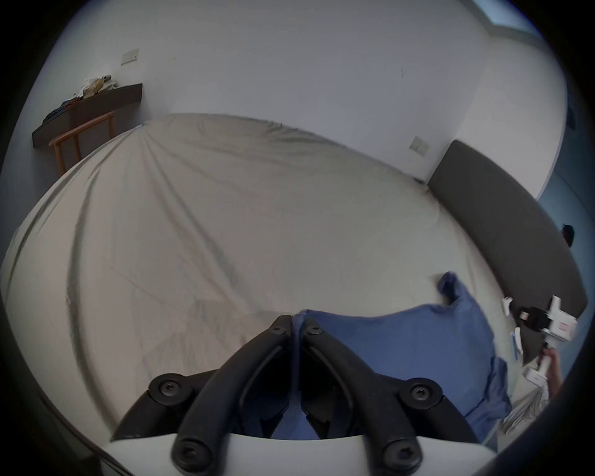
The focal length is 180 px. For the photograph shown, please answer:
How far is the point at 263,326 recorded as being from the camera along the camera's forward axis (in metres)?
0.19

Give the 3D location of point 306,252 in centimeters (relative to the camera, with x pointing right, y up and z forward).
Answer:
(1.4, -2.3, 28.8)

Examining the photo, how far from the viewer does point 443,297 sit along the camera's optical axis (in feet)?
1.01

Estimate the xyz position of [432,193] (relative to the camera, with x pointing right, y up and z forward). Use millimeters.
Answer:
(1052, 351, 1086)

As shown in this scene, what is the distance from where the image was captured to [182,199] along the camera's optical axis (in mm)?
283

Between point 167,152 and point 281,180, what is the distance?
36.4cm

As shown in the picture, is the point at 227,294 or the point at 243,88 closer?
the point at 227,294

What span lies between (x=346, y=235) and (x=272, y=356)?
1.025 ft

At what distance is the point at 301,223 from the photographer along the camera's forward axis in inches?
13.22

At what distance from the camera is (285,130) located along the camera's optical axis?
84.1 centimetres

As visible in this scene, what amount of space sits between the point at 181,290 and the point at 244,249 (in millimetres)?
108

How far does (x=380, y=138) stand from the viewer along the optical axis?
3.208ft

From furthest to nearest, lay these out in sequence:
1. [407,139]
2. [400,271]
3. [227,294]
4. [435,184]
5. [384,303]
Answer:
[435,184] > [407,139] > [400,271] > [384,303] > [227,294]

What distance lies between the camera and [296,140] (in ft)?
2.48

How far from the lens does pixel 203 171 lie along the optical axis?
0.37 meters

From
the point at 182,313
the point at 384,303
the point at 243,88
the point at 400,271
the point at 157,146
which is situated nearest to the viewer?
the point at 182,313

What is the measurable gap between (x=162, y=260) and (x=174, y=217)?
8.9 centimetres

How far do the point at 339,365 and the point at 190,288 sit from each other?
7.74 inches

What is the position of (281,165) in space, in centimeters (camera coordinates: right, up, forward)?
(-4.7, 21.7, 49.7)

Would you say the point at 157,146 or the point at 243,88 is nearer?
the point at 157,146

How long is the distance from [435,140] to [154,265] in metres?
1.63

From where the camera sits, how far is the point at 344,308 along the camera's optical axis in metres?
0.23

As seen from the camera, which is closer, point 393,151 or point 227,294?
point 227,294
